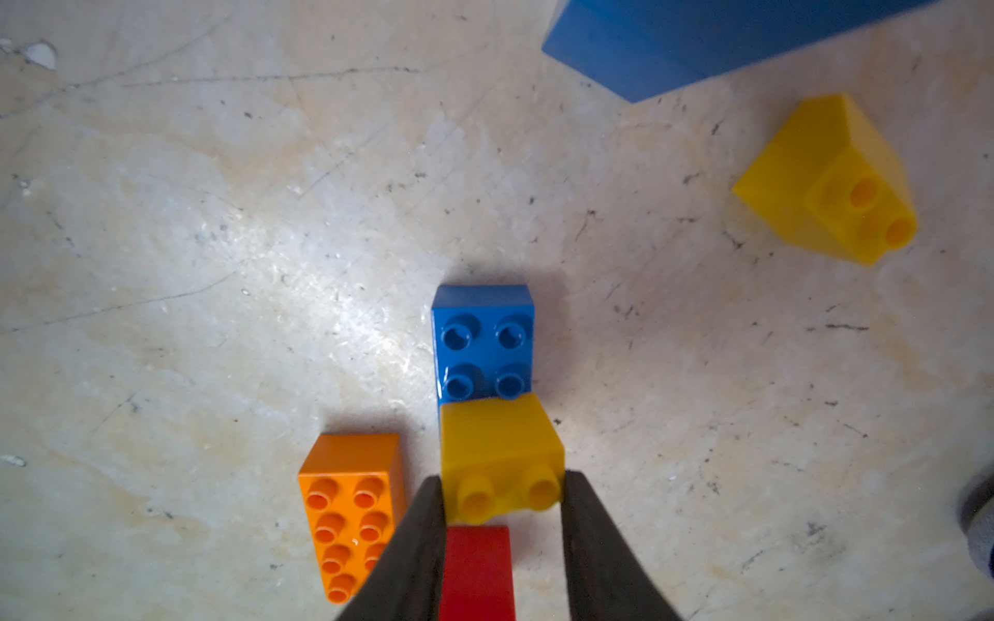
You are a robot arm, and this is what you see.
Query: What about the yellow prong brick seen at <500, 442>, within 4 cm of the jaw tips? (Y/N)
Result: Y
